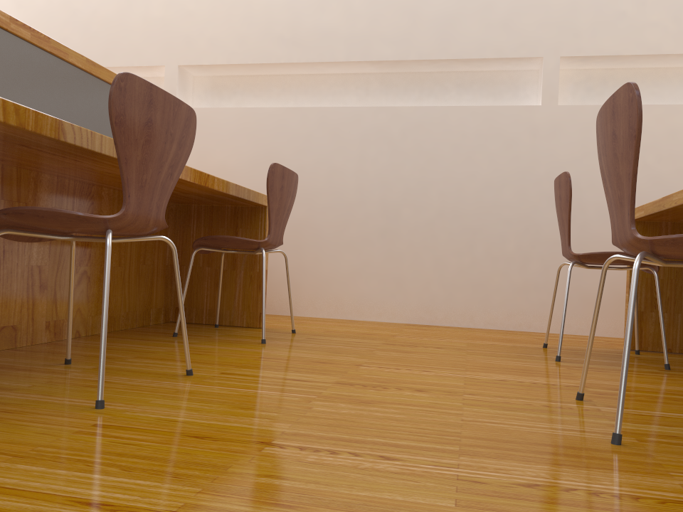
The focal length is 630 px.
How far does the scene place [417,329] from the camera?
10.4 ft

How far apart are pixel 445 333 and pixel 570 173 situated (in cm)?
110

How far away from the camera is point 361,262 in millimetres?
3553

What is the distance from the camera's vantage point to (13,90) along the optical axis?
1958mm

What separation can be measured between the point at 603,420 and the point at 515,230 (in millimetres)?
2118

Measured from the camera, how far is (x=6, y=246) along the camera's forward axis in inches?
74.4

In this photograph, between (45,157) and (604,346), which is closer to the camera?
(45,157)

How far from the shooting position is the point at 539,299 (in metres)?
3.36

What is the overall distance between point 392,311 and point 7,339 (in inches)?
81.2

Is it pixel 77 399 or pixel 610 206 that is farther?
pixel 610 206

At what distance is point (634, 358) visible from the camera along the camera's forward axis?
2.45 metres

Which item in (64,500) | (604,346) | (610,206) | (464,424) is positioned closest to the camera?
(64,500)

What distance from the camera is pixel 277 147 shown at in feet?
12.0

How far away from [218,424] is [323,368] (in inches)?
28.4

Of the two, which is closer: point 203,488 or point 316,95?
point 203,488

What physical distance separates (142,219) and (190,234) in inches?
59.7

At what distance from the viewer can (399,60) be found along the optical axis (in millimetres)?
3537

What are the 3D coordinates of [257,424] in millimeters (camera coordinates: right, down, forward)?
(-158, 317, 1180)

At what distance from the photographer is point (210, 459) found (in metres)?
0.97

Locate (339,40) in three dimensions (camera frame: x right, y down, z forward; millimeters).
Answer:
(-10, -1230, 3608)

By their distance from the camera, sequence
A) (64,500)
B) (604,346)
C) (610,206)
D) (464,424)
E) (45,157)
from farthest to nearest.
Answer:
(604,346) → (45,157) → (610,206) → (464,424) → (64,500)

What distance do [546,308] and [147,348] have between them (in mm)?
2136

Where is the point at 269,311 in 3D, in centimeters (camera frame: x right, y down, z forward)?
(-42, 32, 366)
